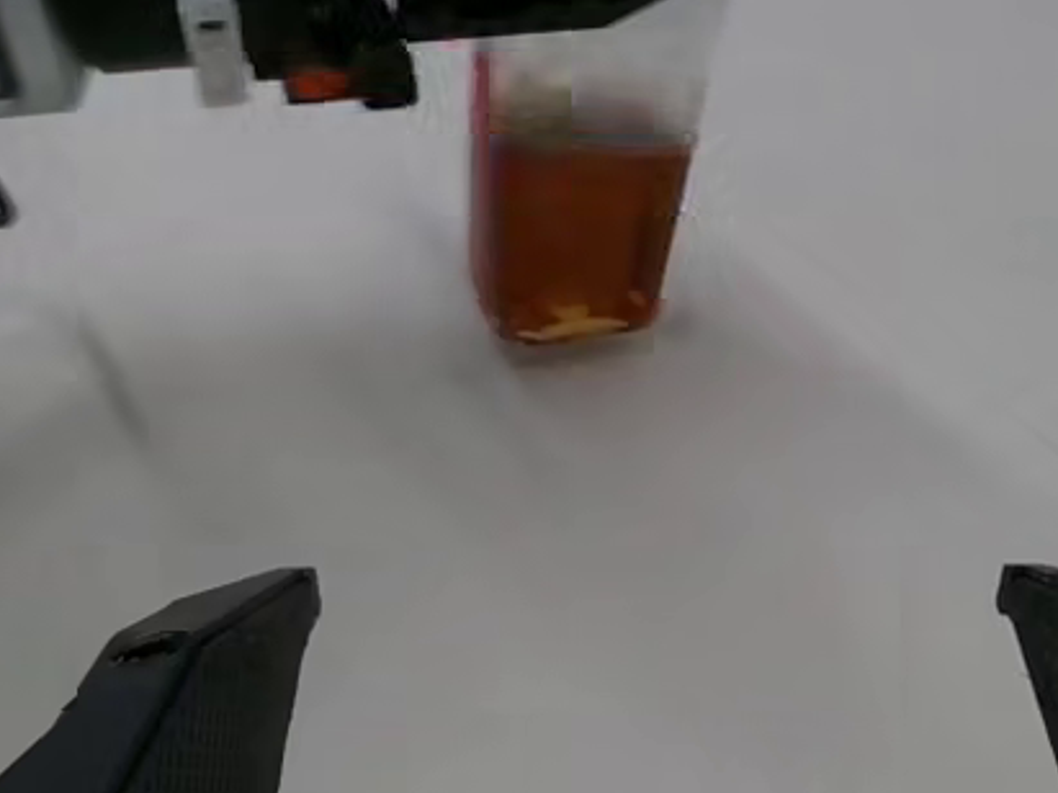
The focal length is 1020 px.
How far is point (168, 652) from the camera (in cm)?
7.7
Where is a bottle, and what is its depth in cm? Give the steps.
Pixel: (585, 117)
Opposite edges: (475, 83), (696, 130)
Size in pixels = √((696 - 475)² + (130 - 83)²) = 226 px
Real size ≈ 6.3 cm
Depth = focal length · real size / size in pixels = 1020 · 6.3 / 226 = 28.4 cm
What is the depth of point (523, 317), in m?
0.308
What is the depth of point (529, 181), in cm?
27.7
